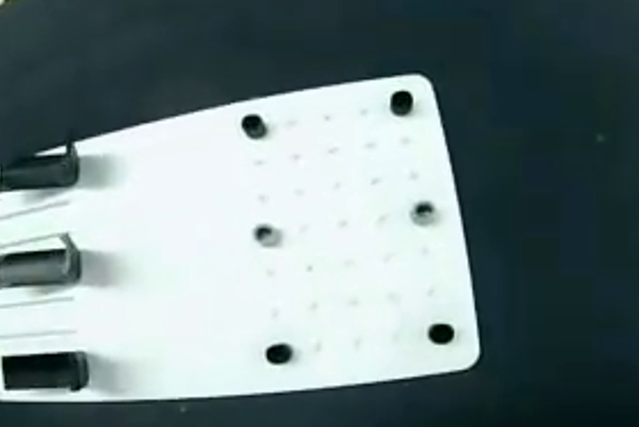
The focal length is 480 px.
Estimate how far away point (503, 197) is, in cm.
23.7
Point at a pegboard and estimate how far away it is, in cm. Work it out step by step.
Position in the image: (270, 243)
Opposite edges: (202, 111), (238, 394)
Span in pixels = √((238 - 202)² + (394 - 111)²) = 285 px
Physical span ≈ 15.9 cm
Depth = focal length · physical span / span in pixels = 480 · 15.9 / 285 = 26.8 cm
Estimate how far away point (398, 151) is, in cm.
24.3
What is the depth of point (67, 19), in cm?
31.1
